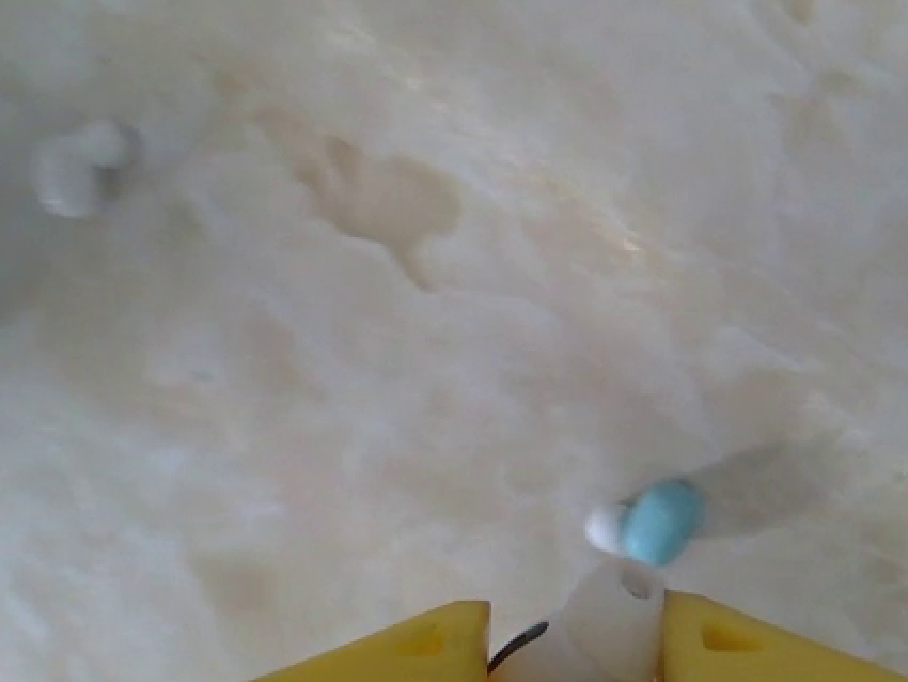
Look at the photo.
Question: If the camera were pointing due south, would the loose white bud at pixel (x=84, y=167) be east or west of the blue bud at pixel (x=654, y=520)?
Options: east | west
Answer: east

Question: Which way would a fan aimed from the loose white bud at pixel (x=84, y=167) at the blue bud at pixel (x=654, y=520) push the air, right or left as seen by the camera?
Options: left | right
Answer: right

